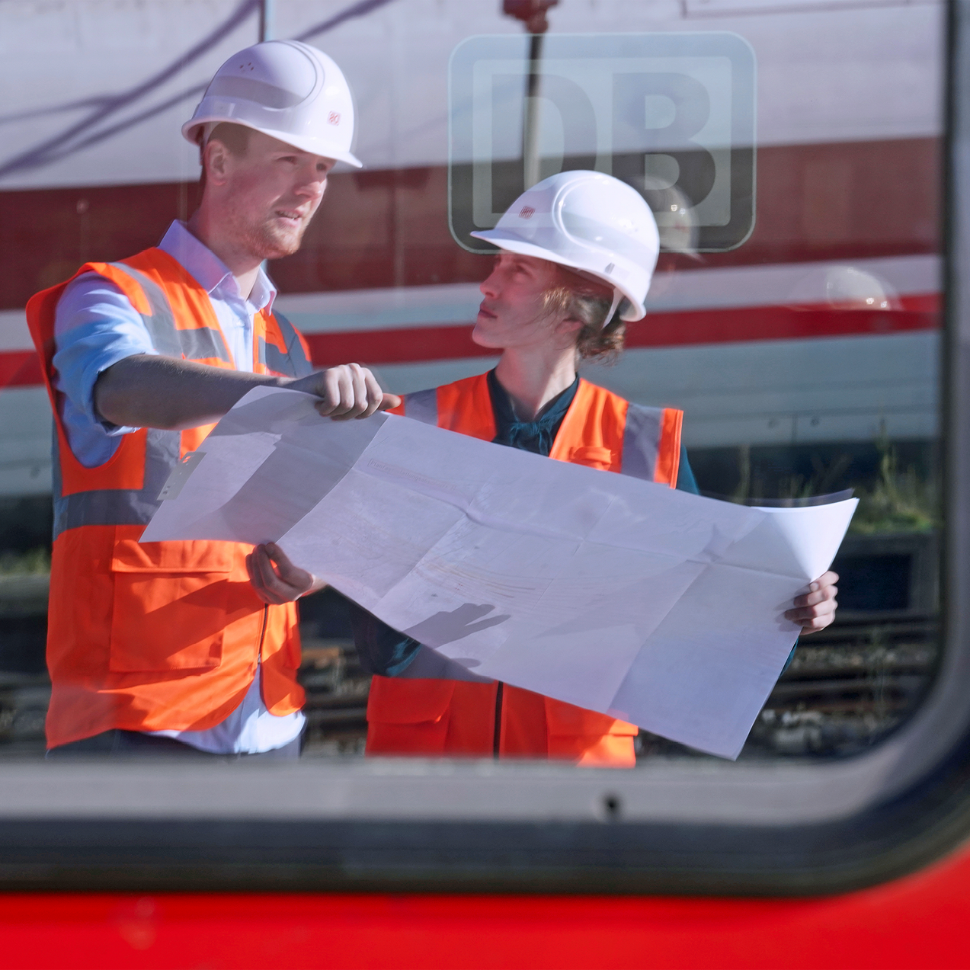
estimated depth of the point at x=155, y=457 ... 238.3 centimeters
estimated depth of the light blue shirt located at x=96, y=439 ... 237.4 centimeters
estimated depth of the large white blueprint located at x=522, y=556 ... 207.4 centimeters
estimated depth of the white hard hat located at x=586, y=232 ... 256.8 centimeters
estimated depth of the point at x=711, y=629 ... 211.5 centimeters
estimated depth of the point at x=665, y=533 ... 203.3 centimeters
